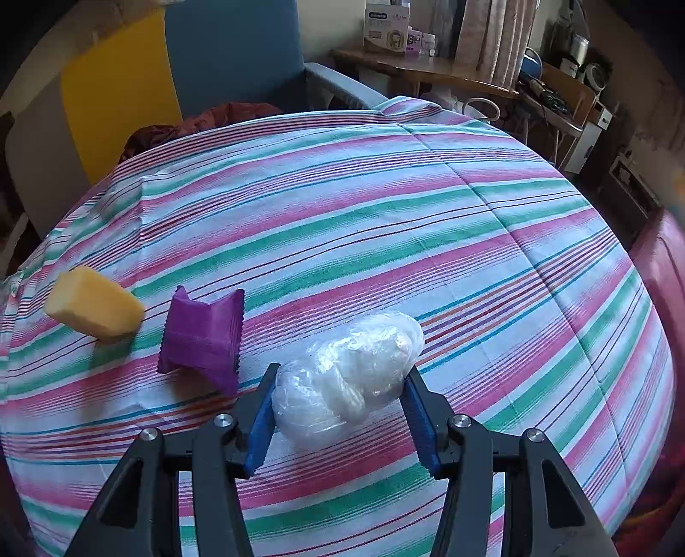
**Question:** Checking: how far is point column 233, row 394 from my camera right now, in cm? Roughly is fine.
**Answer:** 13 cm

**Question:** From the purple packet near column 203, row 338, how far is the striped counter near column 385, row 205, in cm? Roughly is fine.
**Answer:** 17 cm

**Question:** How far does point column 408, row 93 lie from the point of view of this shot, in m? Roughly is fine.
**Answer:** 0.52 m

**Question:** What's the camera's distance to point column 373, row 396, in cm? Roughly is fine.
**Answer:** 10 cm

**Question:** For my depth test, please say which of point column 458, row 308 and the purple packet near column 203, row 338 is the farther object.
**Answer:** Point column 458, row 308

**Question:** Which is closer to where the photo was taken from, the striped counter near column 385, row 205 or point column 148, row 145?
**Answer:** The striped counter near column 385, row 205

